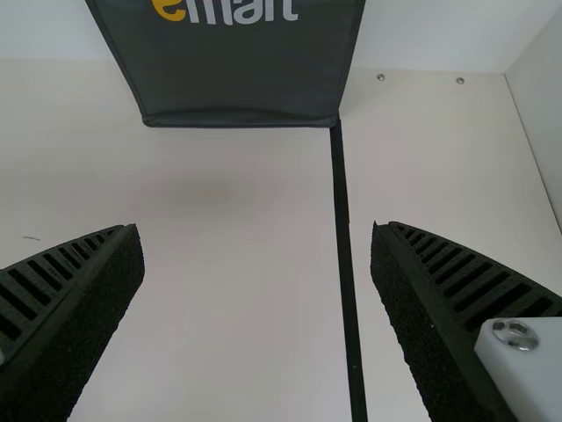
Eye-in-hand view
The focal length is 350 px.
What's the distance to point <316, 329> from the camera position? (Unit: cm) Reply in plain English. I'd estimate 41.0 cm.
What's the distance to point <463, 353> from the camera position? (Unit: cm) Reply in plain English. I'd estimate 6.5 cm.
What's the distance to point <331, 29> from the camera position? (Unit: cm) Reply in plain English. I'd estimate 38.1 cm.
